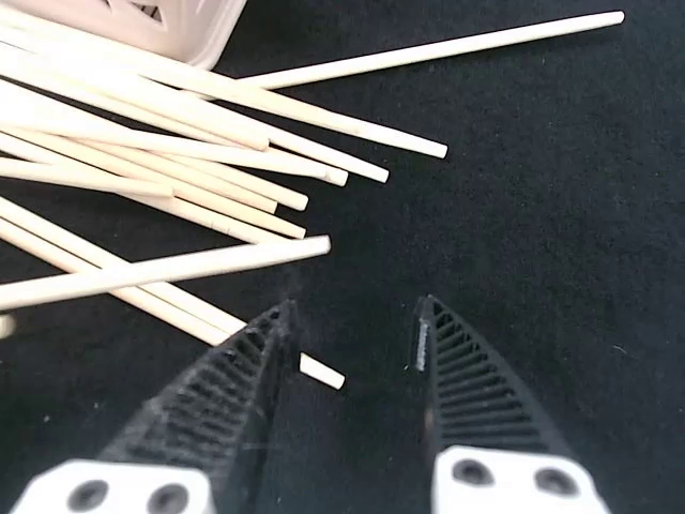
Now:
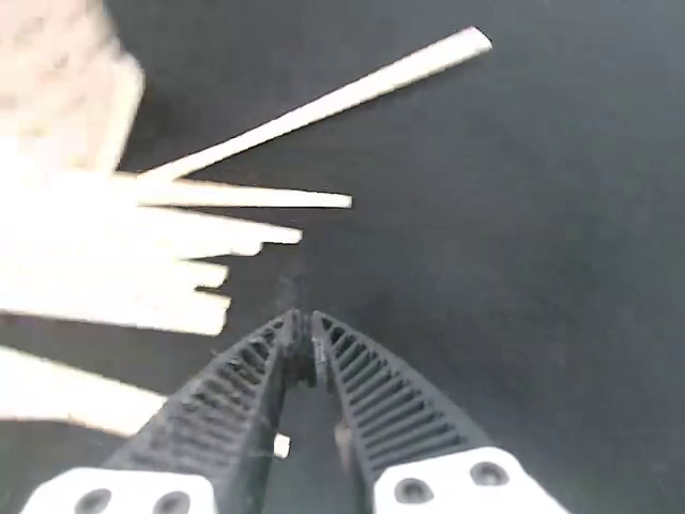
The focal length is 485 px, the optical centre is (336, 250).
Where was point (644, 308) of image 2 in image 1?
out of view
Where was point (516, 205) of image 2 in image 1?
[611, 191]
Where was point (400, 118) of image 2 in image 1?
[513, 75]
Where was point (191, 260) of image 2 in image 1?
[275, 178]
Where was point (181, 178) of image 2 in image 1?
[281, 91]
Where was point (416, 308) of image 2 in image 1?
[489, 273]
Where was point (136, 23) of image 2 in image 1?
out of view
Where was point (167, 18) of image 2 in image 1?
out of view
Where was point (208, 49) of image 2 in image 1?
out of view
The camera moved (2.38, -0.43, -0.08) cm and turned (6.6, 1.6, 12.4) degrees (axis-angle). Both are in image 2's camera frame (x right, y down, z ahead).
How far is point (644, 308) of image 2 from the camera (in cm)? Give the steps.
In image 1: out of view, so can't triangulate
Depth by eye ≈ 18.2 cm
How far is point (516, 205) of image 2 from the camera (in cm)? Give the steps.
In image 1: (611, 191)
Lens distortion: small
Without the rotation = (611, 191) rotated by (-6.6, -1.6, -12.4) degrees = (577, 193)
Disparity in x = 577 − 516 = 61 px
Pixels from centre = 577 − 336 = 241 px
Depth = (focal length × move right − pixels from centre × move ahead) ÷ disparity = (485 × 2.38 − 241 × (-0.08)) ÷ 61 = (1154.3 − (-19.28)) ÷ 61 = 1173.58 ÷ 61 = 19.2 cm
